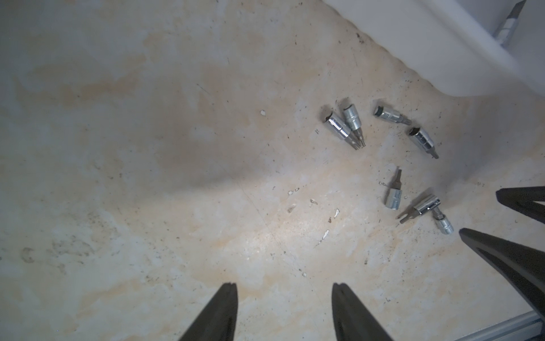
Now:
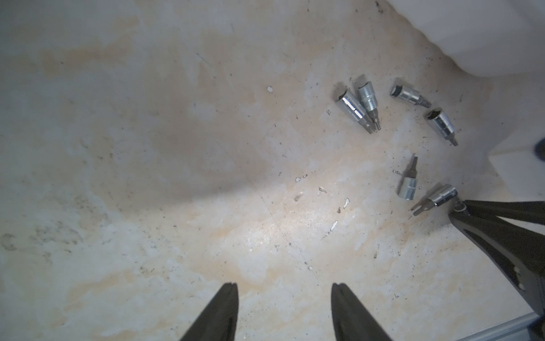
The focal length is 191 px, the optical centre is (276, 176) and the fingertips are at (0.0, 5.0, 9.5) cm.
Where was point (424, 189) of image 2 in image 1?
[409, 199]
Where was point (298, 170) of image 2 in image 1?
[291, 184]
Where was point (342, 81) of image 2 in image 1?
[328, 104]
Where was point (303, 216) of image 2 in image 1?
[296, 226]
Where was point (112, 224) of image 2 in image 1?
[120, 237]
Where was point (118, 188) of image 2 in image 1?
[126, 204]
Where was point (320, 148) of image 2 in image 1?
[310, 164]
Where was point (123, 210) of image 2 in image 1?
[130, 224]
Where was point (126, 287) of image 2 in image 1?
[133, 295]
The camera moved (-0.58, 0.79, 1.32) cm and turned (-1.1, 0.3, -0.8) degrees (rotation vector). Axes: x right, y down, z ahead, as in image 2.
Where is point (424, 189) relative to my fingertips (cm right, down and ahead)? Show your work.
In image 1: (409, 199)
Lens distortion: small
Corrected for the turn = (409, 199) rotated by (1.1, -0.3, 0.8) degrees = (407, 197)
Parallax in x = 407 − 424 = -17 px
Pixels from centre = 407 − 276 = 131 px
Depth = (focal length × move right − pixels from centre × move ahead) ÷ parallax = (191 × (-0.58) − 131 × 1.32) ÷ (-17) = (-110.78 − 172.92) ÷ (-17) = -283.7 ÷ (-17) = 16.7 cm
Right of the camera = (x − centre x) × depth ÷ focal length = (424 − 276) × 16.7 ÷ 191 = 12.9 cm
Down from the camera = (y − centre y) × depth ÷ focal length = (189 − 176) × 16.7 ÷ 191 = 1.1 cm
From the fingertips = (right, down, depth) − fingertips = (12.9, 1.1, 16.7) − (0.0, 5.0, 9.5) = (12.9, -3.9, 7.2) cm
Between the fingers? no
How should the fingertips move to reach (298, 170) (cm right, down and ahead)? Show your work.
In image 1: (291, 184)
Lens distortion: small, but non-square pixels can throw off triangulation
Depth by eye ≈ 14.8 cm
Right of the camera = (x − centre x) × depth ÷ focal length = (298 − 276) × 14.8 ÷ 191 = 1.7 cm
Down from the camera = (y − centre y) × depth ÷ focal length = (170 − 176) × 14.8 ÷ 191 = -0.5 cm
From the fingertips = (right, down, depth) − fingertips = (1.7, -0.5, 14.8) − (0.0, 5.0, 9.5) = (1.7, -5.5, 5.3) cm
Between the fingers? no
